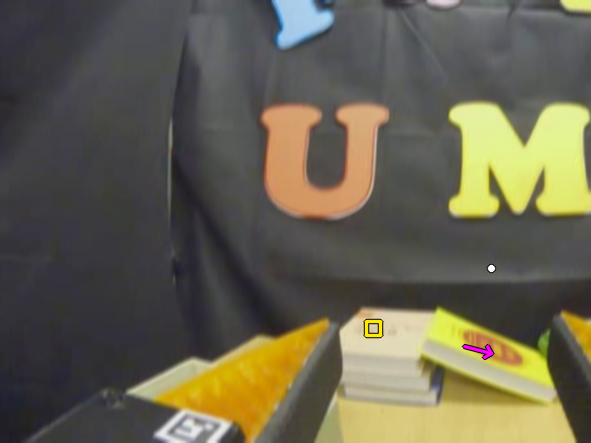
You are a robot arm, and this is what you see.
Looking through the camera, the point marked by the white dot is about 35.8 in away.
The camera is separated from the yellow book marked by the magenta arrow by 25.1 in.
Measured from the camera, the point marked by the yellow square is 30.9 in away.
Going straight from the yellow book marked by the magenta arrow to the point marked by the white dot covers 13.0 in.
